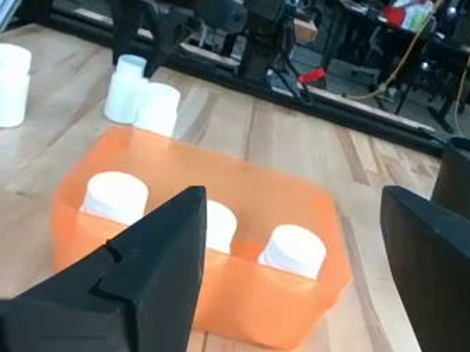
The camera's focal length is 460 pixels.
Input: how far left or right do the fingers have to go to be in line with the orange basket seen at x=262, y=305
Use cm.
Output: 1.1 centimetres left
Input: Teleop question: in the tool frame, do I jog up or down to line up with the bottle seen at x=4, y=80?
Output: down
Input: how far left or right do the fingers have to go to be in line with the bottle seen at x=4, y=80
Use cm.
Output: 24.0 centimetres left
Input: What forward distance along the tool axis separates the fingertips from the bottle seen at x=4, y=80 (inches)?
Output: 11.8 inches
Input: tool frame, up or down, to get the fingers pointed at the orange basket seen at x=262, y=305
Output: down
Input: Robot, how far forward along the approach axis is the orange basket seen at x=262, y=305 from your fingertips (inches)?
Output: 5.0 inches
